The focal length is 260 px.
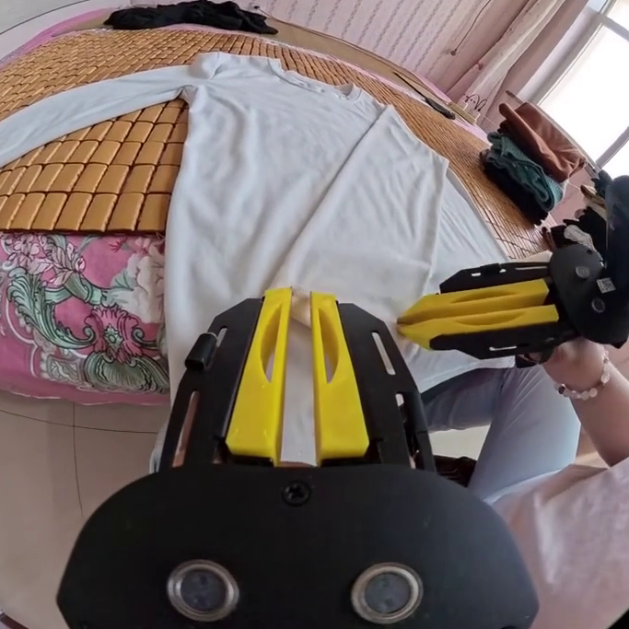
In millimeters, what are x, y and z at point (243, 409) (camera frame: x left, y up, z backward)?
(20, -28, -71)

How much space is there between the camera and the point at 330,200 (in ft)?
0.77

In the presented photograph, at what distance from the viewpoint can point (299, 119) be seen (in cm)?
28.8

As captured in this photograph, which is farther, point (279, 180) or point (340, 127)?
point (340, 127)

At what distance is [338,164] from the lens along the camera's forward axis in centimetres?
26.8

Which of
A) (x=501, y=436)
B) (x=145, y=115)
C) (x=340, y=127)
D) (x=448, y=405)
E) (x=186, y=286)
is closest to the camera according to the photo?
(x=186, y=286)

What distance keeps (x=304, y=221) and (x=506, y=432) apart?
522 mm

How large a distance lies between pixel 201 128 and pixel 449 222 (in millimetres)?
337

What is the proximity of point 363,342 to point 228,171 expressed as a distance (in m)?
0.20

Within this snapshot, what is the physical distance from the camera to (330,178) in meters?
0.25

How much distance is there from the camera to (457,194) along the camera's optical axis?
377mm

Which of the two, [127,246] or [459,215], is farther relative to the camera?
[459,215]

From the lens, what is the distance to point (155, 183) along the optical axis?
0.18 m

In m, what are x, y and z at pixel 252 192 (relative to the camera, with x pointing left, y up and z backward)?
(0.052, 0.103, -0.199)

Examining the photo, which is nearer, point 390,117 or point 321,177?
point 321,177

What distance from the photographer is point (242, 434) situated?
65 mm

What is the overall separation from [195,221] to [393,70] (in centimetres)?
171.0

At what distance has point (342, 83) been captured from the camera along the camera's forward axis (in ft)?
1.67

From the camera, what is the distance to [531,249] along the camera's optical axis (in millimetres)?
490

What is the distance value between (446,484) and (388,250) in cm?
22.2

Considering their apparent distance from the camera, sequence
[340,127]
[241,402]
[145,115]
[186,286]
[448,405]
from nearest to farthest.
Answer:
[241,402] → [186,286] → [145,115] → [340,127] → [448,405]

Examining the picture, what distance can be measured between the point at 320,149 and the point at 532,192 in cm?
69.7

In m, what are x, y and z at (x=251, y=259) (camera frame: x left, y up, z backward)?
(0.045, 0.039, -0.180)
